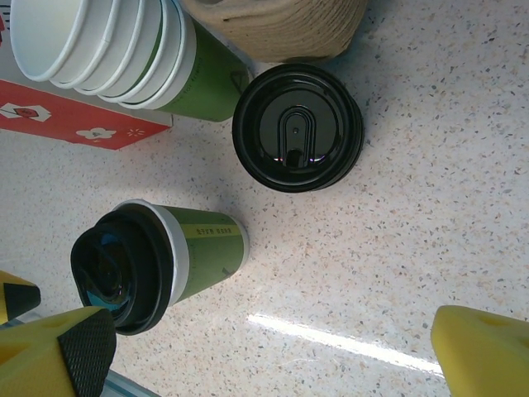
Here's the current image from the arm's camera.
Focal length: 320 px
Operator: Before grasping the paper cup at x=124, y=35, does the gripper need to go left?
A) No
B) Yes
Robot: B
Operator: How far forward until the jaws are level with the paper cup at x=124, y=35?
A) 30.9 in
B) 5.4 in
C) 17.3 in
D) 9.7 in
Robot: B
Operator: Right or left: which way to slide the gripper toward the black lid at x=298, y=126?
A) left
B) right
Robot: B
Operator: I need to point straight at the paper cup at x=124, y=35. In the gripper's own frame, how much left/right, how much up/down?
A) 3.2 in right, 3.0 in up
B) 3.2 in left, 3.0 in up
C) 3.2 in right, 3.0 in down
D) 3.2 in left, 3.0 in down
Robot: B
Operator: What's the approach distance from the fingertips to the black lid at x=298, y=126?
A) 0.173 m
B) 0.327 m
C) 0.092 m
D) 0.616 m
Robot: A
